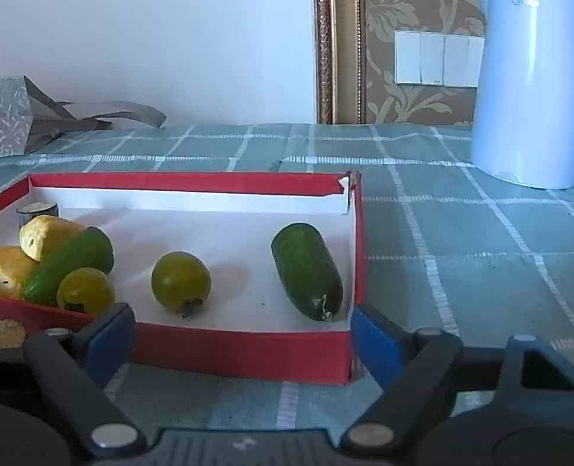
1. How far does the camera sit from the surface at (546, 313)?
24.1 centimetres.
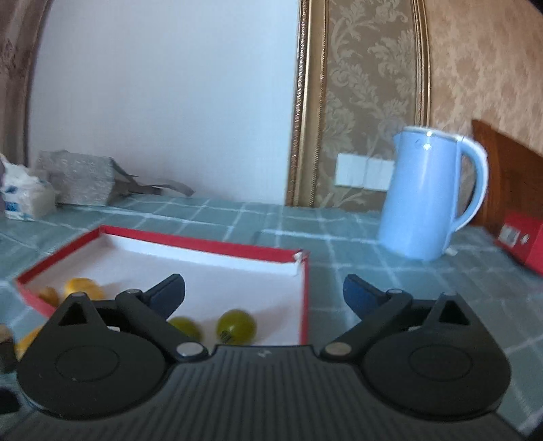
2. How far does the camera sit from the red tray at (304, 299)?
23.0 centimetres.
